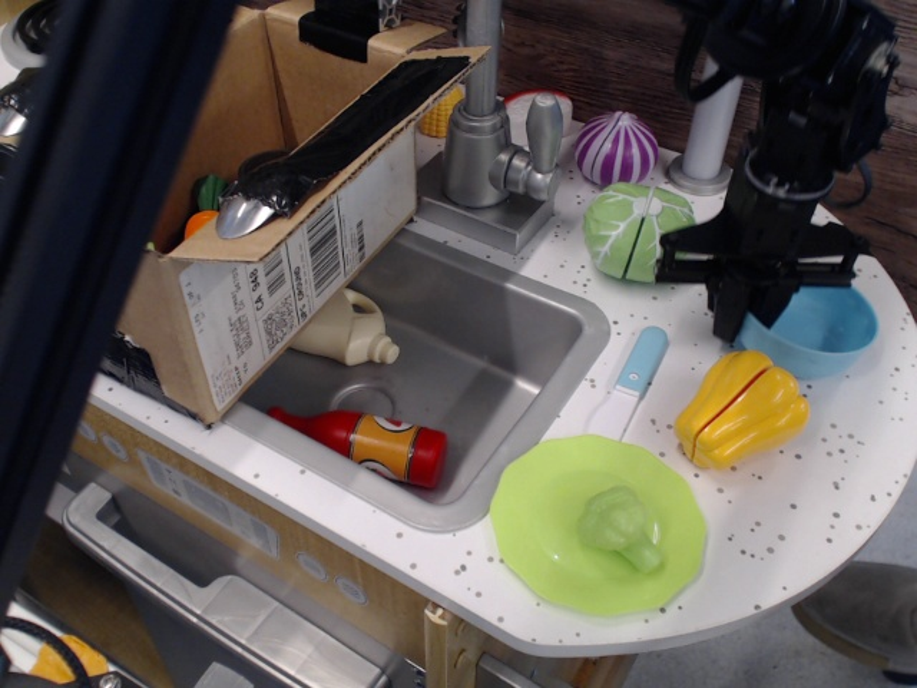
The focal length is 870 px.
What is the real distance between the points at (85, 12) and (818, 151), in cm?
32.8
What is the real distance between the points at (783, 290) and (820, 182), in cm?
6.7
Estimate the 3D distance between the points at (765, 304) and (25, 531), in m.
0.382
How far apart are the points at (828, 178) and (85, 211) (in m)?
0.352
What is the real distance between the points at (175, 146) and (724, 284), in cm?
34.9
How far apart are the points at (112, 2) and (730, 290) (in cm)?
37.2
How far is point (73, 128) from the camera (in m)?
0.136
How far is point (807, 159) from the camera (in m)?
0.386
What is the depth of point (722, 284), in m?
0.448
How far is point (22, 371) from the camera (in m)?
0.153
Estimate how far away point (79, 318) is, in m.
0.155
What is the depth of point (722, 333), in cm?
47.6
